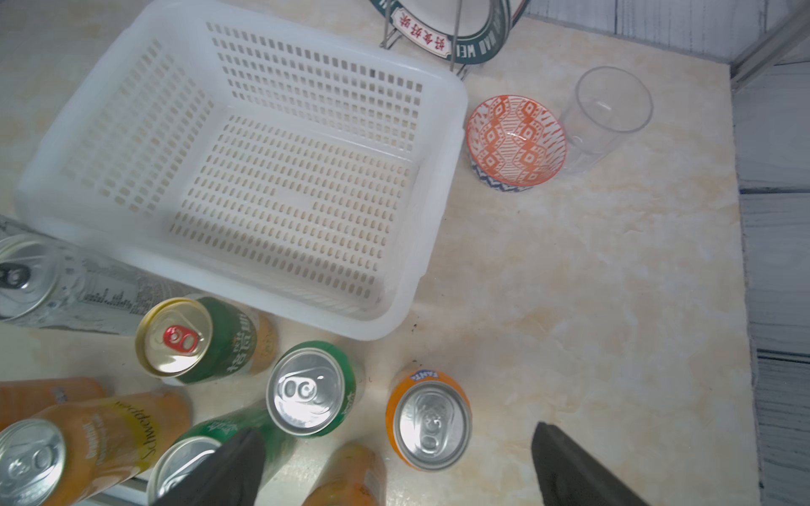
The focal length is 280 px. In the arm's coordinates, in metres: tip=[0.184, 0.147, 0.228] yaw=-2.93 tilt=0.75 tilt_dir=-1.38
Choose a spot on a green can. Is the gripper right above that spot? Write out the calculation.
Green can: at (316, 383)
Going straight down, the gripper lands at: (398, 389)
Gap right in the image ≈ -0.058 m
Gap up in the image ≈ 0.003 m
Image right, in the arm's axes = (cos(yaw), sin(yaw)) = (cos(-2.93), sin(-2.93)) = (-0.978, -0.210)
Image up, in the arm's axes = (-sin(yaw), cos(yaw)) = (0.210, -0.978)
Move = gap right × image right + gap up × image up = -0.058 × (-0.978, -0.210) + 0.003 × (0.210, -0.978) = (0.057, 0.009) m
Target = tip + move = (0.184, 0.147) + (0.057, 0.009) = (0.241, 0.156) m
Distance to move = √(0.057² + 0.009²) = 0.058 m
Lined up (within 0.02 m)? 0.058 ≥ 0.02, so no
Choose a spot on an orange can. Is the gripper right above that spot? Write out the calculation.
Orange can: at (85, 445)
Going straight down, the gripper lands at: (398, 389)
Gap right in the image ≈ -0.213 m
Gap up in the image ≈ -0.035 m
Image right, in the arm's axes = (cos(yaw), sin(yaw)) = (cos(-2.93), sin(-2.93)) = (-0.978, -0.210)
Image up, in the arm's axes = (-sin(yaw), cos(yaw)) = (0.210, -0.978)
Move = gap right × image right + gap up × image up = -0.213 × (-0.978, -0.210) + (-0.035) × (0.210, -0.978) = (0.201, 0.079) m
Target = tip + move = (0.184, 0.147) + (0.201, 0.079) = (0.385, 0.226) m
Distance to move = √(0.201² + 0.079²) = 0.216 m
Lined up (within 0.02 m)? 0.216 ≥ 0.02, so no
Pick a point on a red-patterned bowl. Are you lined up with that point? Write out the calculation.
Red-patterned bowl: at (516, 135)
Going straight down, the gripper lands at: (398, 389)
Gap right in the image ≈ 0.152 m
Gap up in the image ≈ 0.279 m
Image right, in the arm's axes = (cos(yaw), sin(yaw)) = (cos(-2.93), sin(-2.93)) = (-0.978, -0.210)
Image up, in the arm's axes = (-sin(yaw), cos(yaw)) = (0.210, -0.978)
Move = gap right × image right + gap up × image up = 0.152 × (-0.978, -0.210) + 0.279 × (0.210, -0.978) = (-0.090, -0.305) m
Target = tip + move = (0.184, 0.147) + (-0.090, -0.305) = (0.094, -0.158) m
Distance to move = √((-0.090)² + (-0.305)²) = 0.318 m
Lined up (within 0.02 m)? 0.318 ≥ 0.02, so no
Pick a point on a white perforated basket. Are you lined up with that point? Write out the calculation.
White perforated basket: at (246, 157)
Going straight down, the gripper lands at: (398, 389)
Gap right in the image ≈ -0.199 m
Gap up in the image ≈ 0.250 m
Image right, in the arm's axes = (cos(yaw), sin(yaw)) = (cos(-2.93), sin(-2.93)) = (-0.978, -0.210)
Image up, in the arm's axes = (-sin(yaw), cos(yaw)) = (0.210, -0.978)
Move = gap right × image right + gap up × image up = -0.199 × (-0.978, -0.210) + 0.250 × (0.210, -0.978) = (0.247, -0.203) m
Target = tip + move = (0.184, 0.147) + (0.247, -0.203) = (0.431, -0.056) m
Distance to move = √(0.247² + (-0.203)²) = 0.320 m
Lined up (within 0.02 m)? 0.320 ≥ 0.02, so no
